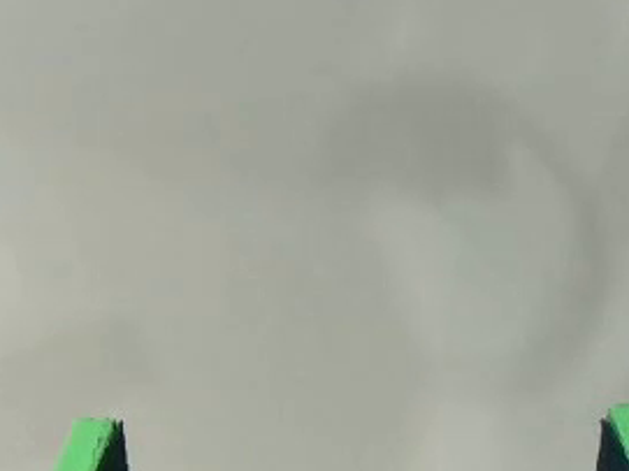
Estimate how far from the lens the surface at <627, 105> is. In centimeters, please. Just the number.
24.8
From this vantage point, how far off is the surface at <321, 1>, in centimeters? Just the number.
24.6
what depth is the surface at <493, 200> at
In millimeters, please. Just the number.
252
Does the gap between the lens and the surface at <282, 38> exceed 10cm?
Yes.
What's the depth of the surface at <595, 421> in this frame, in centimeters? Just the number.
26.0
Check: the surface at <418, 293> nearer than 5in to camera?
No.
